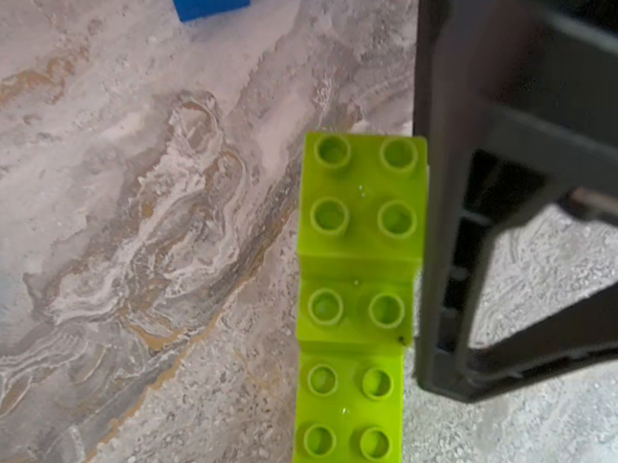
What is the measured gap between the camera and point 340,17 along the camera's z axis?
24.7cm

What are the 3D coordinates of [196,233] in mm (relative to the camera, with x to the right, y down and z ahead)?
(-44, 1, 219)

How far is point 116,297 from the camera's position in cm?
21.1

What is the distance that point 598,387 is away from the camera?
0.637 feet

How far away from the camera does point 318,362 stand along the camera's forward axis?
145 millimetres

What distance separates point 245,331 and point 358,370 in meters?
0.071

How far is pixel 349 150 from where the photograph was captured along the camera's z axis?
0.138 meters

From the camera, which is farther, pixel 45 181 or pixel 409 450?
pixel 45 181

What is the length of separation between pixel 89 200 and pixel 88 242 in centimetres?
1.6

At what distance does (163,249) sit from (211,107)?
6.0cm

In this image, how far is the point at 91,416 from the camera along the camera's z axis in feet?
0.649

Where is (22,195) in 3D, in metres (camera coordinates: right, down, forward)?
(-0.114, -0.013, 0.226)

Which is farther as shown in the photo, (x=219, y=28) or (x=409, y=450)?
(x=219, y=28)

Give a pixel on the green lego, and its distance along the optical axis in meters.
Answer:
(354, 429), 0.140 meters

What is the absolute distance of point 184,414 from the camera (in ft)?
0.646

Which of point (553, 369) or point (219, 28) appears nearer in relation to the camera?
point (553, 369)

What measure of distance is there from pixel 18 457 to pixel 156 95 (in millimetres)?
141

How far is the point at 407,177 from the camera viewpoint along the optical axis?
0.138 meters
